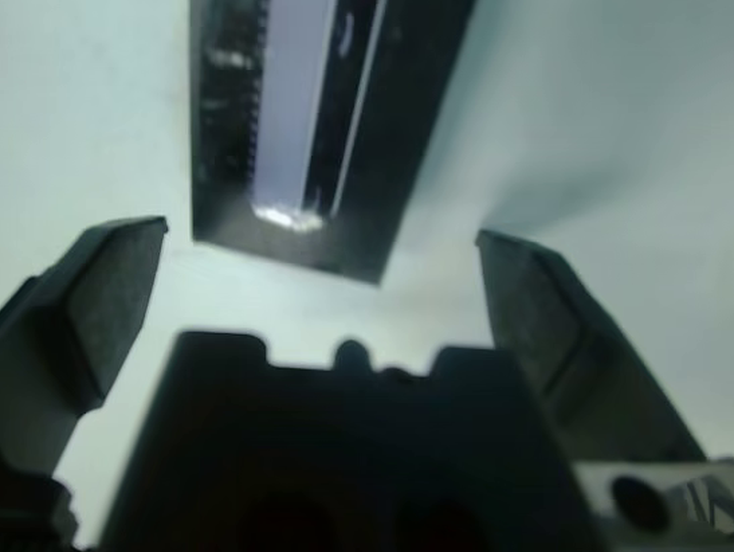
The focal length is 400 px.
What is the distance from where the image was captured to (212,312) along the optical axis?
0.15 m

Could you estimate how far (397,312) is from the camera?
147 millimetres

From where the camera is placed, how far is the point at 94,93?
108 mm

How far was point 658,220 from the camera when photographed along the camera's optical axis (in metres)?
0.12

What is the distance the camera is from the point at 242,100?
92mm

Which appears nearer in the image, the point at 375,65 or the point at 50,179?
the point at 375,65

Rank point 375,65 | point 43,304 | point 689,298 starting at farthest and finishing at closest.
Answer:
point 689,298, point 375,65, point 43,304

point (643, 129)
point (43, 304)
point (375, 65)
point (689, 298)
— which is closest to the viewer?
point (43, 304)

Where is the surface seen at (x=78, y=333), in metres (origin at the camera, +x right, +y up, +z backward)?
(-0.058, -0.012, -0.073)

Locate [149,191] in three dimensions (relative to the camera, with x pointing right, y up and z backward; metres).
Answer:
(-0.073, 0.029, -0.126)

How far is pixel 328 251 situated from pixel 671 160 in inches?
3.68

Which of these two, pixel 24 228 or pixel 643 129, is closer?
pixel 643 129

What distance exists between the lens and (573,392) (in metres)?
0.08

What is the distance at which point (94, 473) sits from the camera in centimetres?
24.4

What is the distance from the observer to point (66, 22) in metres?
0.10

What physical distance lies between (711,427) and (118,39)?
0.25 meters

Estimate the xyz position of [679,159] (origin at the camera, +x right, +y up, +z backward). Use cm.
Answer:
(8.1, 3.0, -11.1)

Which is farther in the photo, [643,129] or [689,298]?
[689,298]

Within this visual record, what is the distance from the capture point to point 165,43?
10.0 centimetres

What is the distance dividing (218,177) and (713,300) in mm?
155

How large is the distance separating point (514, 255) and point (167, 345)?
5.71 inches
